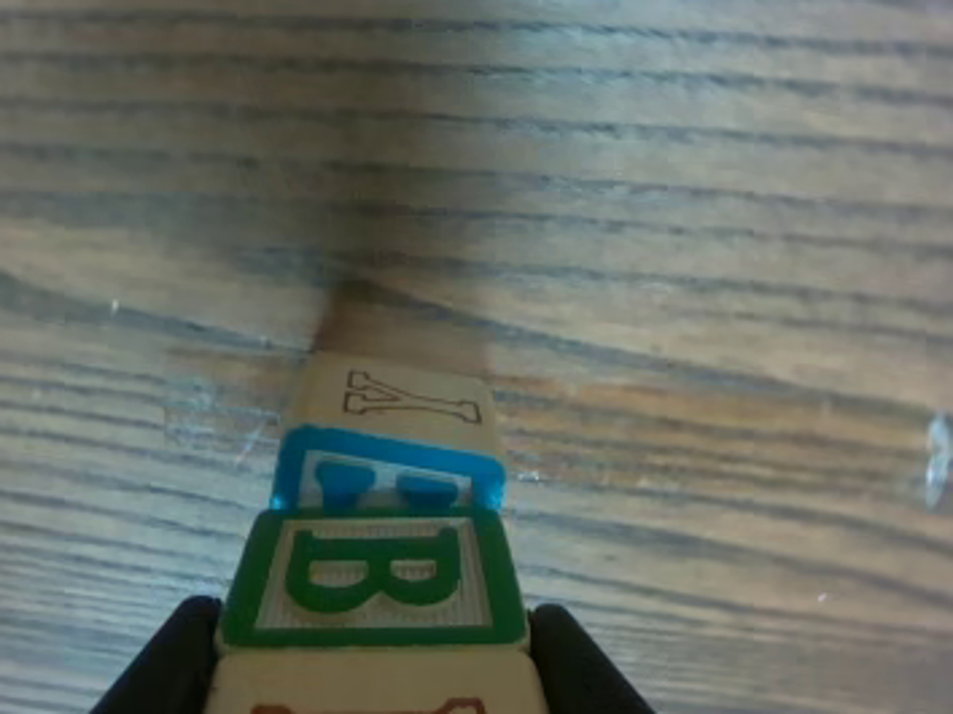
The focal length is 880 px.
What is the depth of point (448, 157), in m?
0.132
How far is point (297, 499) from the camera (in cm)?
10.9
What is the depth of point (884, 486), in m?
0.148
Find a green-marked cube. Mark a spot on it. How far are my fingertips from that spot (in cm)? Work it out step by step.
Where the fingertips would meet: pixel (399, 649), depth ~ 9.5 cm
Green-marked cube: pixel (351, 577), depth ~ 9.0 cm
Ahead = object depth - fingertip depth = 9.0 - 9.5 = -0.5 cm
Right of the fingertips ~ -0.5 cm
Down from the fingertips ~ -0.9 cm
Straight-line distance = sqrt(ahead**2 + right**2 + down**2) = sqrt((-0.5)**2 + (-0.5)**2 + (-0.9)**2) = 1.1 cm
